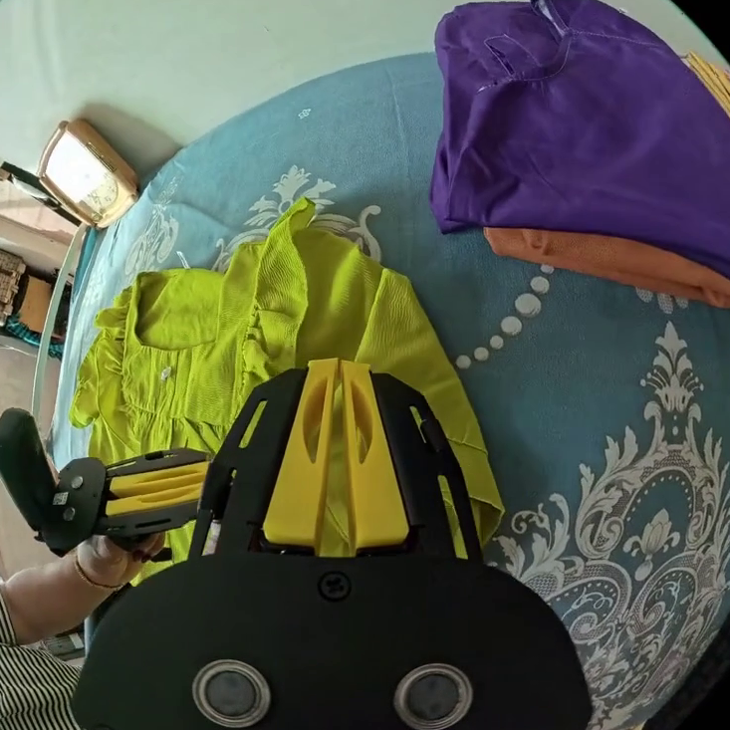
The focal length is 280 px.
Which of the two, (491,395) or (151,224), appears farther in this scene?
(151,224)

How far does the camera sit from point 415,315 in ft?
0.78

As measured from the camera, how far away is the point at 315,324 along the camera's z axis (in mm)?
277

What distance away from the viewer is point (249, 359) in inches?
12.19

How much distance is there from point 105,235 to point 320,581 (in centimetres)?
140.4

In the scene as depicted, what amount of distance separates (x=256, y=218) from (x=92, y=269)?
39.94 inches

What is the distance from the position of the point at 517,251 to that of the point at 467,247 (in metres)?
0.05

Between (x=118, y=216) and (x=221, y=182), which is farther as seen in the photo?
(x=118, y=216)

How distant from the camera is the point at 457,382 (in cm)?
22.6

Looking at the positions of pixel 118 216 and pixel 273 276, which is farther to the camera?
pixel 118 216

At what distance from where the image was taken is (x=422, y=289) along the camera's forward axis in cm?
27.7

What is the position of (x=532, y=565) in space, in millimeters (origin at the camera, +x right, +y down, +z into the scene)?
(158, 178, 190)

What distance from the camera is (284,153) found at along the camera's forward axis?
394 millimetres

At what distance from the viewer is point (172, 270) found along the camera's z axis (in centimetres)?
44.5

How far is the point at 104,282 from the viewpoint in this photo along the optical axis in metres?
0.65

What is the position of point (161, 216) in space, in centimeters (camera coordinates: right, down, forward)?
(-51.6, -39.3, 54.2)

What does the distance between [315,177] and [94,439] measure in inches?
28.86

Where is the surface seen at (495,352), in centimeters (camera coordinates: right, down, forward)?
(12.0, -1.2, 24.3)

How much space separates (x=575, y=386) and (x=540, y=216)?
0.473ft

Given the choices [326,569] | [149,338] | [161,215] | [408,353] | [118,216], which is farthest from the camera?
[118,216]

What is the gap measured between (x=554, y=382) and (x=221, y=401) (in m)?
0.38

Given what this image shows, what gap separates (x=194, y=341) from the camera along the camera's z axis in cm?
38.2

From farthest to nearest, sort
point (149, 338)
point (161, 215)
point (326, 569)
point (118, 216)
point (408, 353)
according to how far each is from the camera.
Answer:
point (118, 216) → point (161, 215) → point (149, 338) → point (408, 353) → point (326, 569)
